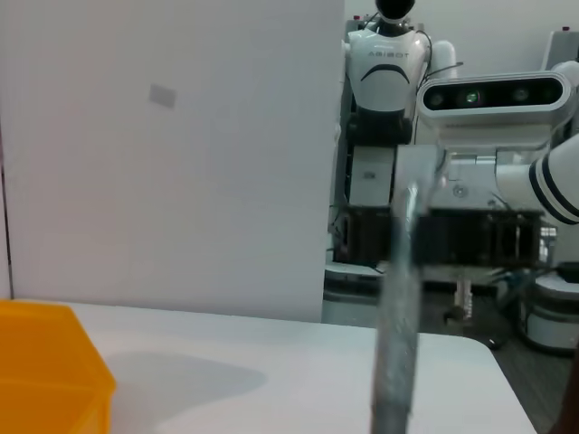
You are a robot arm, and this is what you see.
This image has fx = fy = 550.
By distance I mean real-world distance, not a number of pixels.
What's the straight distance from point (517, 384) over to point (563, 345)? 35.5 centimetres
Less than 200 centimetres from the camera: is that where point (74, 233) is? yes
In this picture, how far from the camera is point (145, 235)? 68.4 centimetres
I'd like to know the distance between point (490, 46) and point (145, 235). 216.0 centimetres
